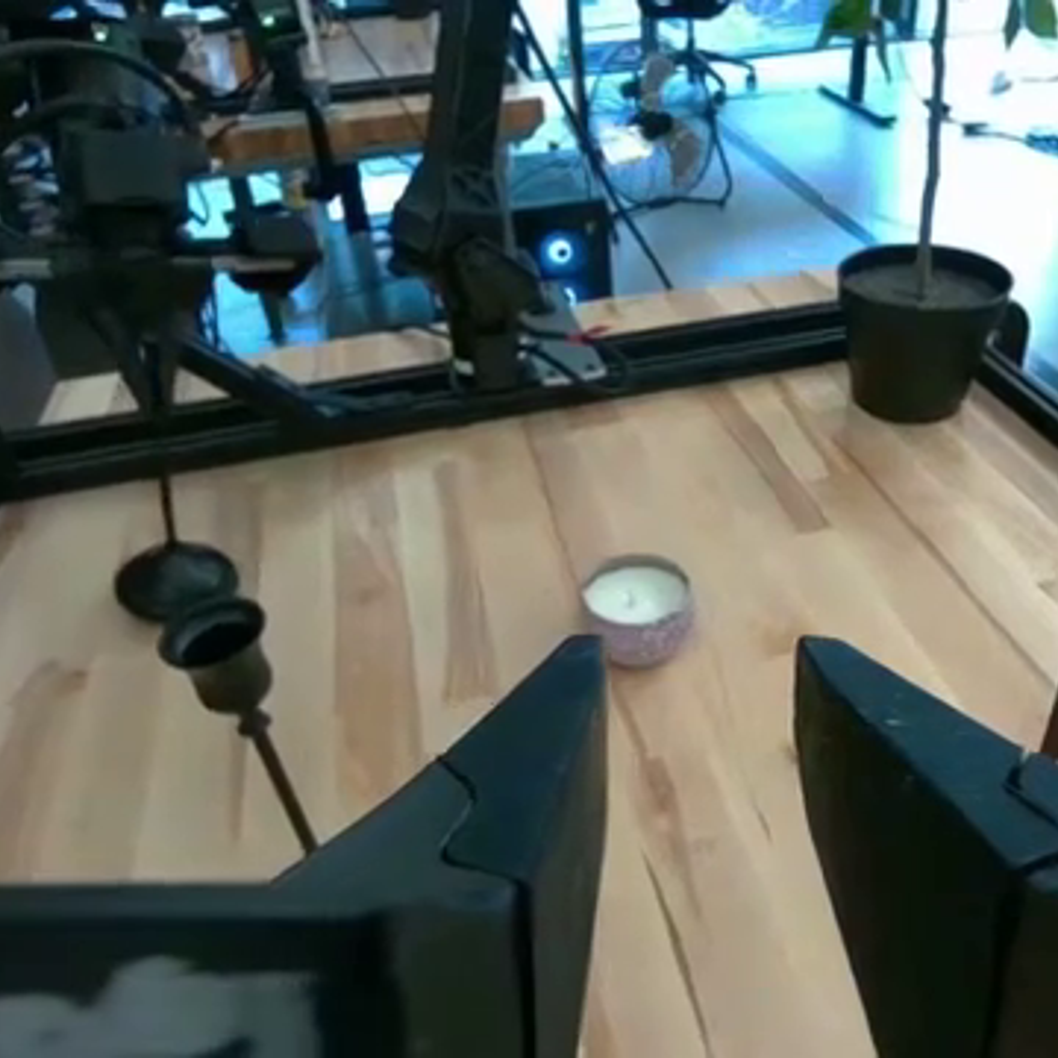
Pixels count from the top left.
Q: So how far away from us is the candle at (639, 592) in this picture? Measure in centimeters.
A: 51.2 cm.
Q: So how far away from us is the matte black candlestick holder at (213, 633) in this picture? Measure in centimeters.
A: 30.3 cm.
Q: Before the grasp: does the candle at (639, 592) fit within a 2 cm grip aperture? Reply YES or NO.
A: NO.
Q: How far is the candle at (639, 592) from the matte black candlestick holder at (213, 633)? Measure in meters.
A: 0.251 m.
